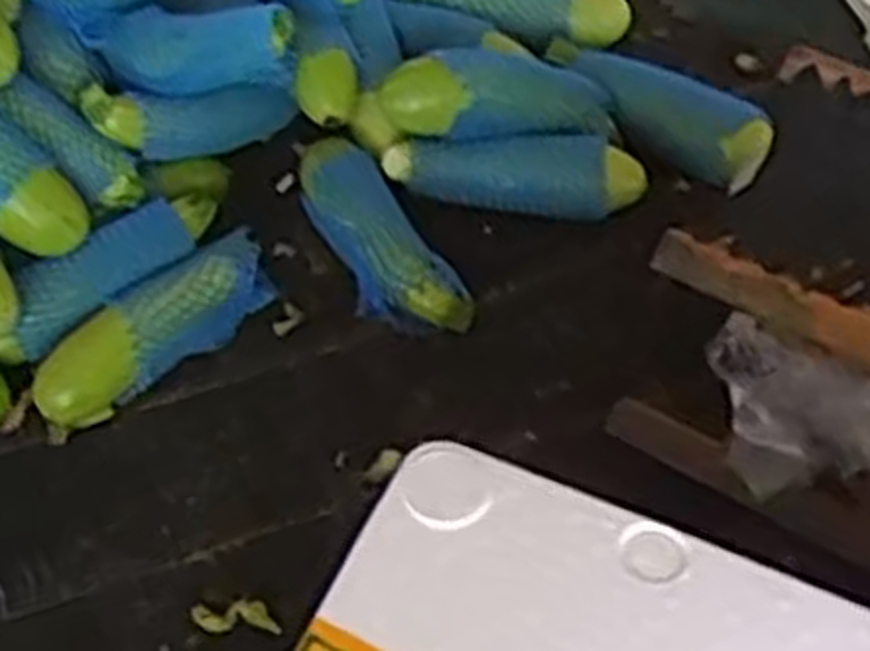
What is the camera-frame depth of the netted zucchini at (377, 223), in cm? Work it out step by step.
Edges: (318, 141), (460, 332)
Real span parallel to the image plane ≈ 19.8 cm
Apparent span = sqrt((460 - 318)^2 + (332 - 141)^2) = 238 px
Focal length ≈ 1420 px
Depth = focal length * real span / apparent span = 1420 * 19.8 / 238 = 118.1 cm
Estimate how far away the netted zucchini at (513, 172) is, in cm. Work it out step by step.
Edges: (388, 177), (647, 177)
Real span parallel to the image plane ≈ 21.9 cm
Apparent span = 647 - 388 = 259 px
Depth = focal length * real span / apparent span = 1420 * 21.9 / 259 = 120.1 cm
